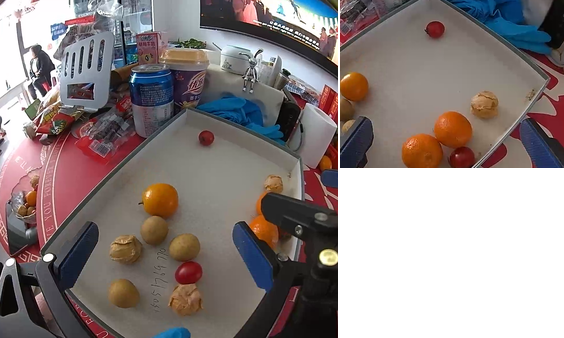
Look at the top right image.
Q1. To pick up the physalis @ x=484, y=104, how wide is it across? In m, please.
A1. 0.028 meters

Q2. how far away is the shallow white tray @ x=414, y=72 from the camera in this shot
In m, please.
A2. The shallow white tray @ x=414, y=72 sits about 0.212 meters away.

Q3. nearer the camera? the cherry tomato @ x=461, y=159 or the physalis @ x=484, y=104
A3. The cherry tomato is nearer.

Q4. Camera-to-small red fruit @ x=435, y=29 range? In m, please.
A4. 0.226 meters.

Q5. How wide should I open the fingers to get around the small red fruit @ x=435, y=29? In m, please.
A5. Looks like 0.024 meters.

